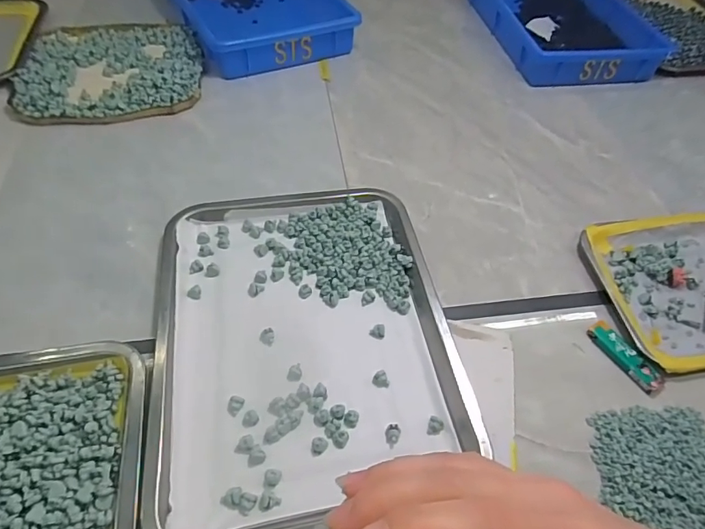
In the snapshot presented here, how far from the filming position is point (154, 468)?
36.5cm

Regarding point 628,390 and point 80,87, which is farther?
point 80,87

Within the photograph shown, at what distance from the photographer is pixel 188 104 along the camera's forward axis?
0.700 metres

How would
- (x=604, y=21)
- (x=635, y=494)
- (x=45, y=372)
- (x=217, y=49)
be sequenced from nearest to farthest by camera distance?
(x=635, y=494) → (x=45, y=372) → (x=217, y=49) → (x=604, y=21)

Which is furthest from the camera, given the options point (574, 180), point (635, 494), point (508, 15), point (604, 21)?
point (604, 21)

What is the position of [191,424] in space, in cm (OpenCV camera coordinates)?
(-13.2, 13.1, 39.4)

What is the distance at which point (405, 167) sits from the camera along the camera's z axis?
2.064 ft

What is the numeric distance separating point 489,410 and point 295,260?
245mm

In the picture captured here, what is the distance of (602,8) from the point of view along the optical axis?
941 mm

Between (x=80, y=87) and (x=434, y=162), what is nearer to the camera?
(x=434, y=162)

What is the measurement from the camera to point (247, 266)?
508 mm

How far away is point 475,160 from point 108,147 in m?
0.477

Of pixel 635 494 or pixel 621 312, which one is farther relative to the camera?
pixel 621 312

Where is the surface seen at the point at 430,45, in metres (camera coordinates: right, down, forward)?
(0.145, -0.403, 0.874)

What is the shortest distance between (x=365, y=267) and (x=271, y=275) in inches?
3.89

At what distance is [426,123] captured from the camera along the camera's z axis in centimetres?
69.7

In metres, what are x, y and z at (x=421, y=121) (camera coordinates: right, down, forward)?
(0.103, -0.211, 0.700)

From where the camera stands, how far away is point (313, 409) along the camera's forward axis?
0.406m

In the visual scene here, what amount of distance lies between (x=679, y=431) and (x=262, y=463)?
36.1 cm

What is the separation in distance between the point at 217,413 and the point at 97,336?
0.147 metres

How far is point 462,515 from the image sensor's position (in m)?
0.144

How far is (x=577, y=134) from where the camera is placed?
698mm

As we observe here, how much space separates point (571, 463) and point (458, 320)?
0.537ft
